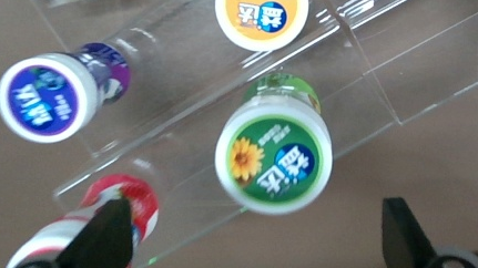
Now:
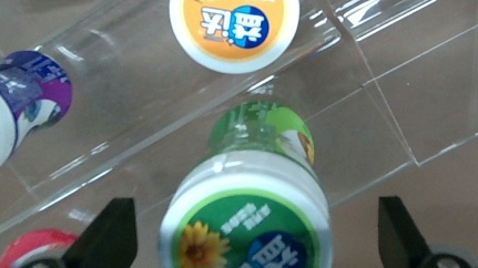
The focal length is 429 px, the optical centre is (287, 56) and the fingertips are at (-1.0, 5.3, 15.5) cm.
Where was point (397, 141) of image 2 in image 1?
[383, 104]
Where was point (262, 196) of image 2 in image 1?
[285, 119]
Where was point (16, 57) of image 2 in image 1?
[89, 47]
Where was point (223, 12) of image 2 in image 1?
[254, 6]
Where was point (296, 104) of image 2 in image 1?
[307, 80]
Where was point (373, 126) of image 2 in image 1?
[365, 94]
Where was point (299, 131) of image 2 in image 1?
[309, 94]
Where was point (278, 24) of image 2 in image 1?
[293, 15]
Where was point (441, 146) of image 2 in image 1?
[419, 109]
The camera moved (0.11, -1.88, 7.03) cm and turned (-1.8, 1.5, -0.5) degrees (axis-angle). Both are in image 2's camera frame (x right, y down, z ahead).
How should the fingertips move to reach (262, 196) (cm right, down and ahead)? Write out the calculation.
Match in image 1: (285, 119)
Lens distortion: small
With the camera's turn undone = (285, 119) rotated by (1.8, -1.5, 0.5) degrees = (273, 105)
Shift in y = 105 - 196 = -91 px
Pixels from centre = 105 - 56 = 49 px
Depth = (focal length * move down - pixels from centre * move ahead) / shift = (429 * (-1.88) - 49 * 7.03) / (-91) = (-806.52 - 344.47) / (-91) = -1150.99 / (-91) = 12.6 cm
Right of the camera = (x - centre x) * depth / focal length = (262 - 287) * 12.6 / 429 = -0.7 cm
Down from the camera = (y - centre y) * depth / focal length = (196 - 56) * 12.6 / 429 = 4.1 cm
From the fingertips = (right, down, depth) - fingertips = (-0.7, 4.1, 12.6) - (-1.0, 5.3, 15.5) = (0.3, -1.2, -2.9) cm
Between the fingers? maybe
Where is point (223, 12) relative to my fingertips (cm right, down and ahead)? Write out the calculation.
Match in image 1: (254, 6)
Lens distortion: small
With the camera's turn undone = (254, 6) rotated by (1.8, -1.5, 0.5) degrees = (243, -8)
Shift in x = 243 - 223 = 20 px
Pixels from centre = 243 - 287 = -44 px
Depth = (focal length * move right - pixels from centre * move ahead) / shift = (429 * 0.11 - (-44) * 7.03) / 20 = (47.19 - (-309.32)) / 20 = 356.51 / 20 = 17.8 cm
Right of the camera = (x - centre x) * depth / focal length = (223 - 287) * 17.8 / 429 = -2.7 cm
Down from the camera = (y - centre y) * depth / focal length = (12 - 56) * 17.8 / 429 = -1.8 cm
From the fingertips = (right, down, depth) - fingertips = (-2.7, -1.8, 17.8) - (-1.0, 5.3, 15.5) = (-1.7, -7.1, 2.3) cm
Between the fingers? no
